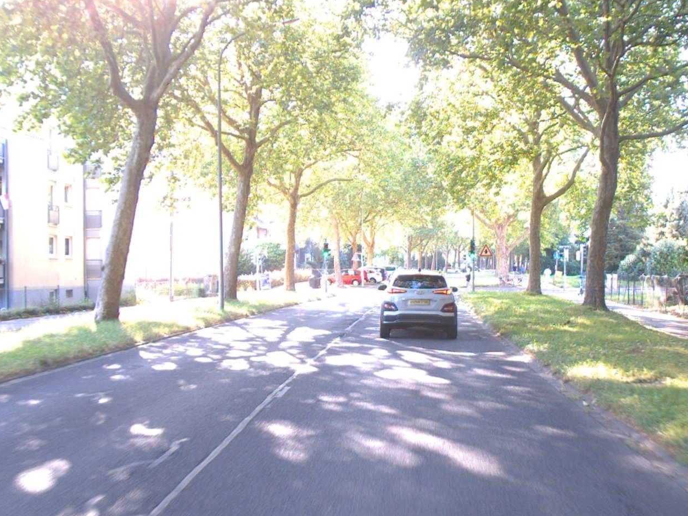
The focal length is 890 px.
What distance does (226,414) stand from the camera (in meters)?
9.53

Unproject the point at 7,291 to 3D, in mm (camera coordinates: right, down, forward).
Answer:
(-15932, 1534, 43758)

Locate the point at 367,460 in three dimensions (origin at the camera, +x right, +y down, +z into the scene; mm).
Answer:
(190, 1557, 7132)

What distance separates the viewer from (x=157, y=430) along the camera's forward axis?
8653 millimetres

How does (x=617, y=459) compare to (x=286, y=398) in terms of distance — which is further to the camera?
(x=286, y=398)

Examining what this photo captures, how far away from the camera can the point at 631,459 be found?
7109 millimetres

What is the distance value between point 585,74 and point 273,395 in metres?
20.7

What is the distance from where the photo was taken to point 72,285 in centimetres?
5056

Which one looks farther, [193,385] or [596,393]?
[193,385]

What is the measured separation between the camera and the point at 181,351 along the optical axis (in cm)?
1689

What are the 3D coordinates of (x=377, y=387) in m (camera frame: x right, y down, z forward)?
(0.44, 1.62, 11.60)

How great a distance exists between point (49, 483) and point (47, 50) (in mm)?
14418

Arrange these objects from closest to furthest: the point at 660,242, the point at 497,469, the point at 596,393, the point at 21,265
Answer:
the point at 497,469 < the point at 596,393 < the point at 21,265 < the point at 660,242

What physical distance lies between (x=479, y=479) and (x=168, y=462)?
2.45 metres

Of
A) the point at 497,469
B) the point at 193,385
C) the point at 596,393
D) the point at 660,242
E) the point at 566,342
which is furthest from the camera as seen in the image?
the point at 660,242

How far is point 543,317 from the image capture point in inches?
983

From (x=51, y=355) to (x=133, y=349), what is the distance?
305 centimetres

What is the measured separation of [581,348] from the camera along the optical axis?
50.4 ft

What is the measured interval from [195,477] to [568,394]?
19.2 feet

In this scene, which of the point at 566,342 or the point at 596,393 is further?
the point at 566,342

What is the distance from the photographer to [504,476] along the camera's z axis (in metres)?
6.52

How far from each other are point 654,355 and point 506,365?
239cm

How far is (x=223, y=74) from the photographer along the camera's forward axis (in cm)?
3672
